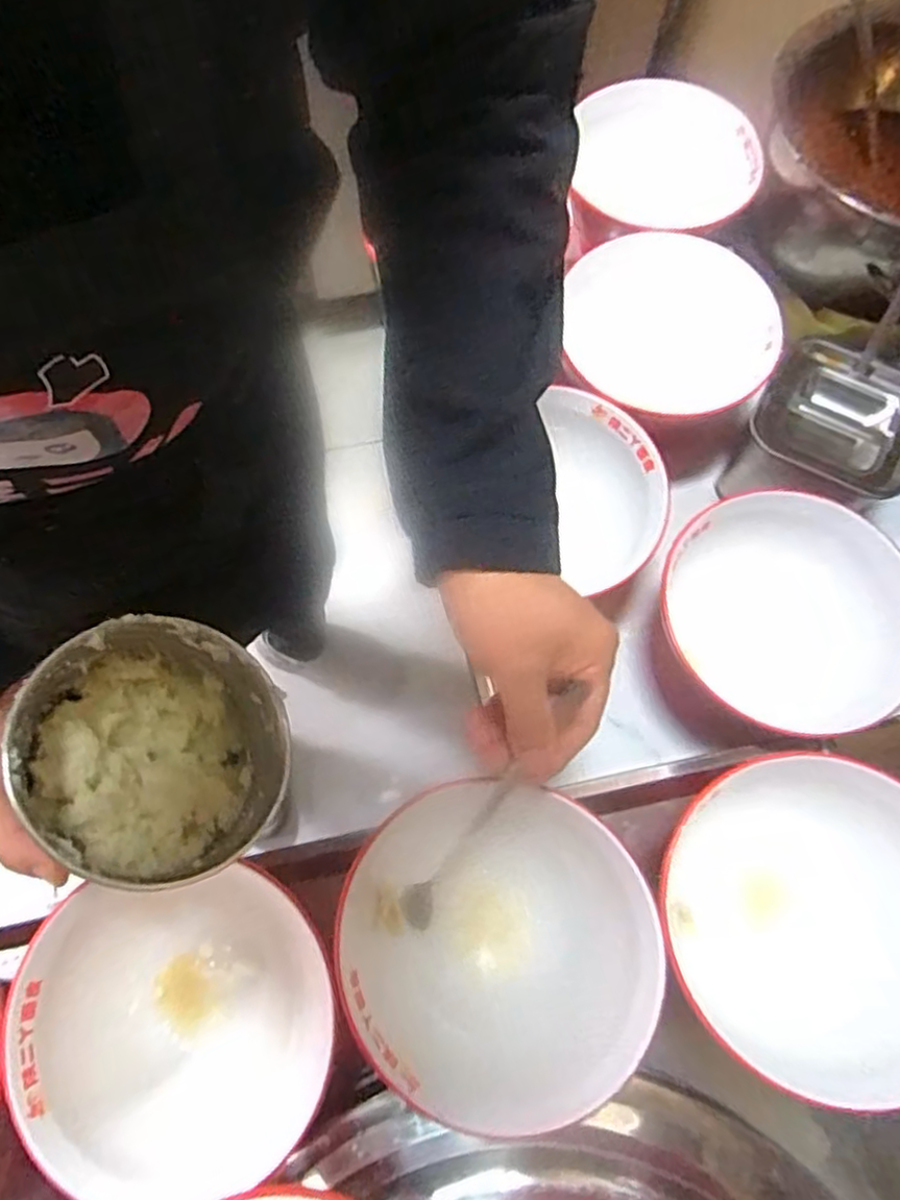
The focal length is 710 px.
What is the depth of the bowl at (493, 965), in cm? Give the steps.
Opposite edges: (482, 778), (482, 1138)
Physical size: about 21.8 cm
Size in pixels = 1138 - 778 = 360 px
Distance from the camera = focal length * physical size / size in pixels = 710 * 21.8 / 360 = 43.0 cm
